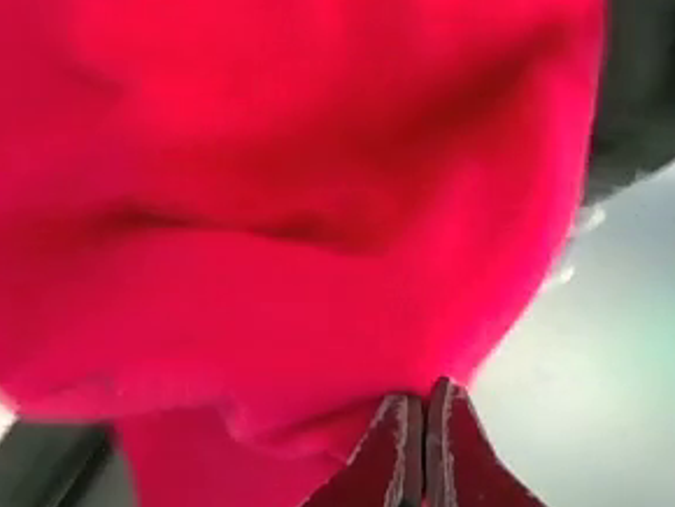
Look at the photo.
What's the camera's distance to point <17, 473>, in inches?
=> approximately 13.1 inches
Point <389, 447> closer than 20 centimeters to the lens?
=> yes
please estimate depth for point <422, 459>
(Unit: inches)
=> approximately 4.3 inches
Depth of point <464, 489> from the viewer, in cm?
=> approximately 9.5 centimeters
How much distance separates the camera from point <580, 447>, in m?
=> approximately 0.505 meters
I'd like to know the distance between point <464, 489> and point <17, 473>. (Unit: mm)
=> approximately 276 millimeters
